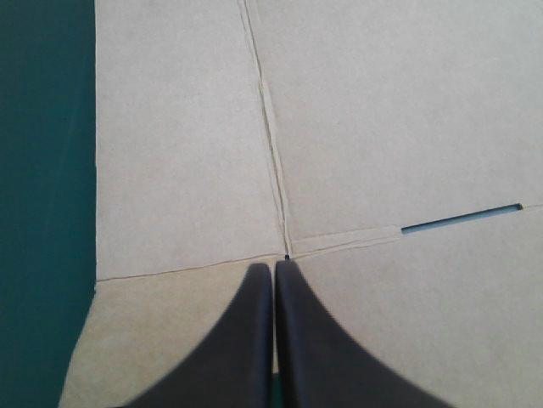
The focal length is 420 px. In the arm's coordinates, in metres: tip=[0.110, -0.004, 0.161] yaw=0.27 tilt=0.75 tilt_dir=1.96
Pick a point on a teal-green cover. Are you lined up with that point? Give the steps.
Teal-green cover: pixel (61, 269)
Going straight down, the gripper lands at: (293, 315)
Error right in the image: about -0.120 m
Error up in the image: about 0.028 m
Image right, in the arm's axes = (cos(yaw), sin(yaw)) = (cos(0.27), sin(0.27)) = (0.964, 0.267)
Image up, in the arm's axes = (-sin(yaw), cos(yaw)) = (-0.267, 0.964)
Move = error right * image right + error up * image up = -0.120 * (0.964, 0.267) + 0.028 * (-0.267, 0.964) = (-0.123, -0.005) m
New position = tip + move = (0.110, -0.004) + (-0.123, -0.005) = (-0.013, -0.009) m
Length of the move = sqrt((-0.123)^2 + (-0.005)^2) = 0.123 m
Lined up (within 0.02 m)? 0.123 >= 0.02, so no
